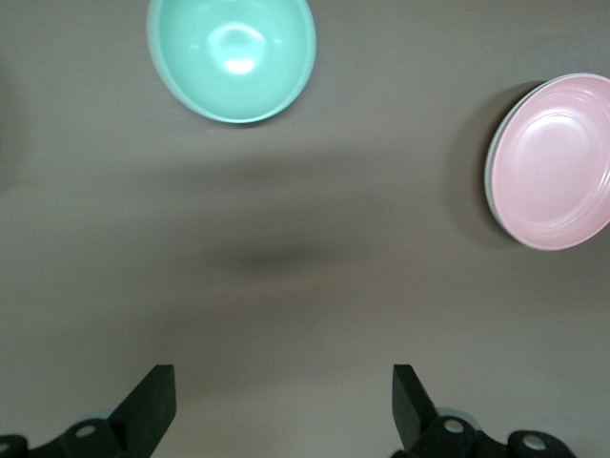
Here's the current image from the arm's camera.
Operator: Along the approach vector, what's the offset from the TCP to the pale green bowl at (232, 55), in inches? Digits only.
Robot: 8.2
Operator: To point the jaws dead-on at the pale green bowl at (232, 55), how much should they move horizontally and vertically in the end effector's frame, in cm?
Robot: left: 6.3 and up: 21.5
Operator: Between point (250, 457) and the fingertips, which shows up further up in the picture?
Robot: the fingertips
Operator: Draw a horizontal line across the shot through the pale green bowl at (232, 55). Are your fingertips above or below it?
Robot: below
